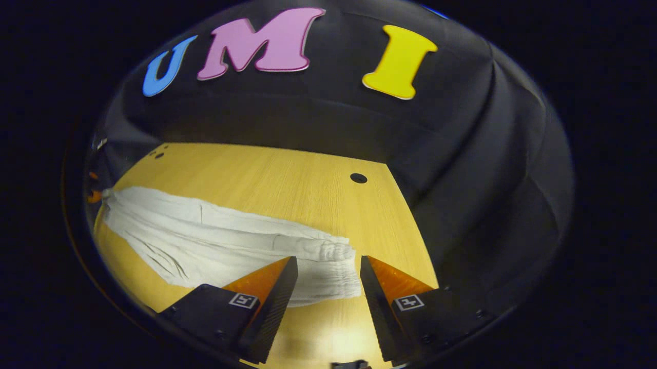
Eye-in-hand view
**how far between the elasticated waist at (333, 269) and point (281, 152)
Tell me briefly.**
I get 45.0 centimeters.

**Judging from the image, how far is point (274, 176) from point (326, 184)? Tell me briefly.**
Roughly 14.3 centimeters.

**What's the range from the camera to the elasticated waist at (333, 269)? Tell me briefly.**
It's about 23.1 centimeters away.

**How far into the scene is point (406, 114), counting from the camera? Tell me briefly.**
41.3 centimeters from the camera.

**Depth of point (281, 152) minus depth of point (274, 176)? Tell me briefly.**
It's 11.1 centimeters farther away.

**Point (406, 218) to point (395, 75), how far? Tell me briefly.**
Close to 42.2 centimeters.

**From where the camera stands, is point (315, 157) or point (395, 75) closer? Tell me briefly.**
That's point (395, 75).

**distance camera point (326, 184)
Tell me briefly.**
The depth is 42.7 centimeters.

